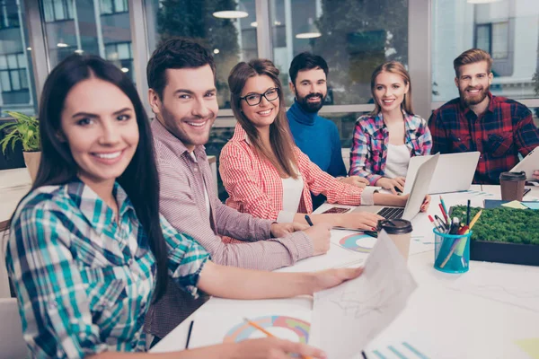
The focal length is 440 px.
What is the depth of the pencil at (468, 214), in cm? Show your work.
Edge pixels: (468, 199), (468, 225)
Physical size parallel to the image plane ≈ 7.0 cm
Size in pixels = 225 − 199 = 26 px
Distance from the camera = focal length × physical size ÷ size in pixels = 440 × 7.0 ÷ 26 = 118.5 cm
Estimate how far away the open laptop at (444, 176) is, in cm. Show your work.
Edge pixels: (406, 176), (475, 172)
Physical size parallel to the image plane ≈ 31.4 cm
Size in pixels = √((475 − 406)² + (176 − 172)²) = 69 px
Distance from the camera = focal length × physical size ÷ size in pixels = 440 × 31.4 ÷ 69 = 200.2 cm
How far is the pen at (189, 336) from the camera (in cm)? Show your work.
Edge pixels: (192, 319), (185, 349)
Physical size parallel to the image plane ≈ 6.2 cm
Size in pixels = √((192 − 185)² + (349 − 319)²) = 31 px
Distance from the camera = focal length × physical size ÷ size in pixels = 440 × 6.2 ÷ 31 = 88.0 cm
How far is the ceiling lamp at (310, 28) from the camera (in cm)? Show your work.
Edge pixels: (295, 35), (321, 35)
Physical size parallel to the image plane ≈ 21.5 cm
Size in pixels = 321 − 295 = 26 px
Distance from the camera = focal length × physical size ÷ size in pixels = 440 × 21.5 ÷ 26 = 363.8 cm
